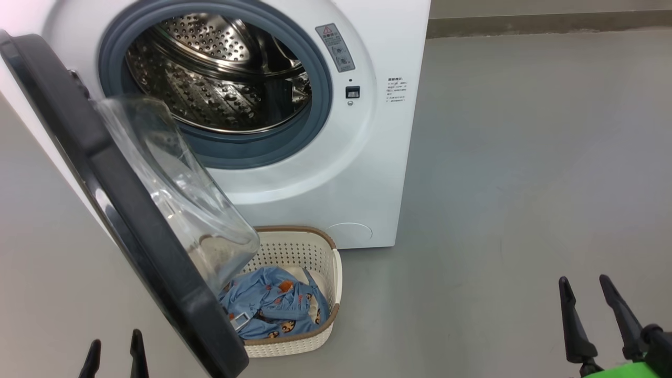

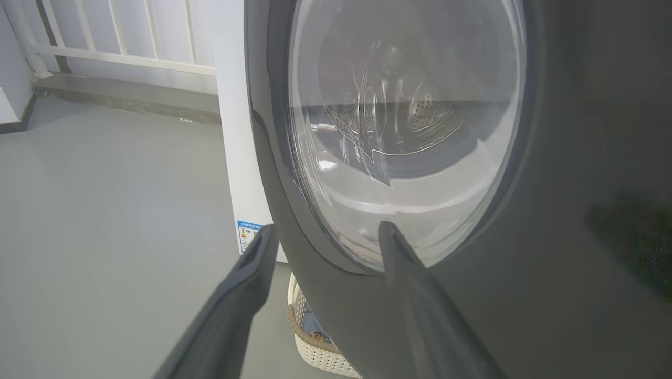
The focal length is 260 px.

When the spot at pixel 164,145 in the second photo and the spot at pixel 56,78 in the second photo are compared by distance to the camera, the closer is the spot at pixel 164,145 in the second photo.
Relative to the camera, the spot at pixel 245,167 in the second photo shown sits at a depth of 47.4 centimeters.
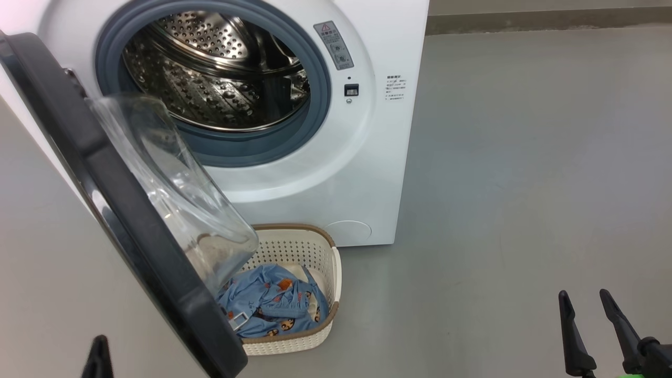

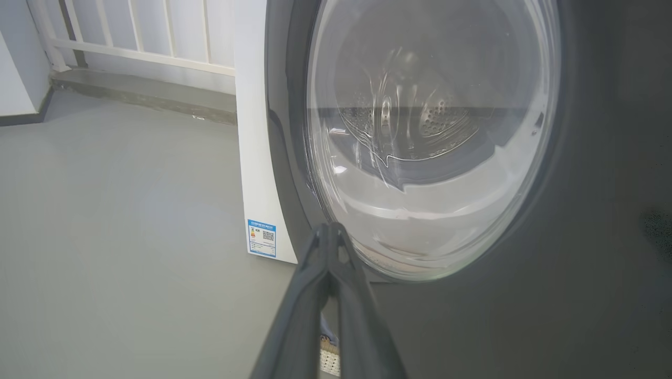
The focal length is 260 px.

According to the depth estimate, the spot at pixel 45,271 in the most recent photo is 51.7 centimeters from the camera.
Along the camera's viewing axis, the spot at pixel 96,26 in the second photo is 105.1 centimeters out.
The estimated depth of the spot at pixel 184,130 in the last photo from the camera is 112.1 centimeters.
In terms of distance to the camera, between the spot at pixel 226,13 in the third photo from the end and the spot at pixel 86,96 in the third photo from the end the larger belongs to the spot at pixel 86,96 in the third photo from the end.
